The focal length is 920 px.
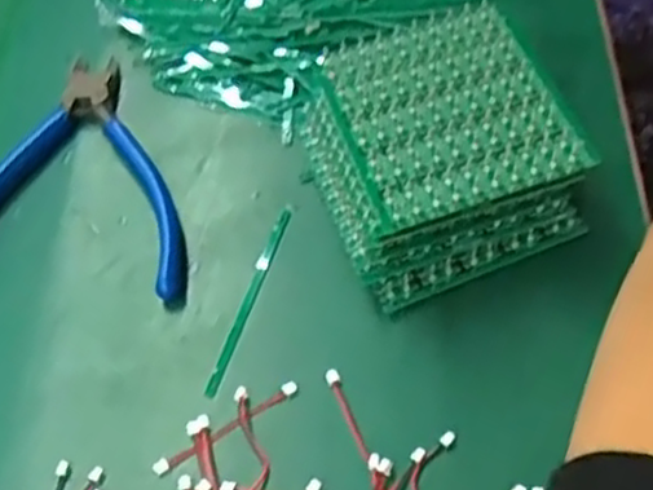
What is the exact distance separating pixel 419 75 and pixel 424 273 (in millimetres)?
78

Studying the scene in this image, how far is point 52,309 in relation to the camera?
383 millimetres

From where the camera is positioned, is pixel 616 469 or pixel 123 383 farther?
pixel 123 383

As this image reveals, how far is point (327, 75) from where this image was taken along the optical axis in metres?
0.367

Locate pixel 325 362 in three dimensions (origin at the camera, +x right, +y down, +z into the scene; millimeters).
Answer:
(0, 44, 349)

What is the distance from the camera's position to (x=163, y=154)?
1.406 ft

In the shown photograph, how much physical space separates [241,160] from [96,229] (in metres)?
0.071

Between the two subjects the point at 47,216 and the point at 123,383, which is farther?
the point at 47,216

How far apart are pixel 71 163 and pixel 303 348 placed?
0.505ft

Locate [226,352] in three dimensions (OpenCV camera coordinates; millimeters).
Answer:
(-39, 42, 358)

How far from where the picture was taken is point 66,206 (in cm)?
41.8

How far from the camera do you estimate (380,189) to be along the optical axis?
33.4 centimetres

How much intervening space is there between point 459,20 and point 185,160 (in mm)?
141

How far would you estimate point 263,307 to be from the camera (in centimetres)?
36.7

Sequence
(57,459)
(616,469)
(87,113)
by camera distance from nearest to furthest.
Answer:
(616,469)
(57,459)
(87,113)

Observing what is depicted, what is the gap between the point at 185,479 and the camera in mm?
328

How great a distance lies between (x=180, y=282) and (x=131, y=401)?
2.05 inches

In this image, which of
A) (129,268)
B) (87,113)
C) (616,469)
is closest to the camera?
(616,469)

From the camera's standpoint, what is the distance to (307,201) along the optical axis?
398 mm

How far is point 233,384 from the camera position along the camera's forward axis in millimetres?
349

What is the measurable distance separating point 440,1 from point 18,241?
0.235 meters

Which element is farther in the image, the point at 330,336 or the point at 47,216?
the point at 47,216

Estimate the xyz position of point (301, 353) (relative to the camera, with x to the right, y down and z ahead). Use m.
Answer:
(-0.009, 0.041, 0.353)
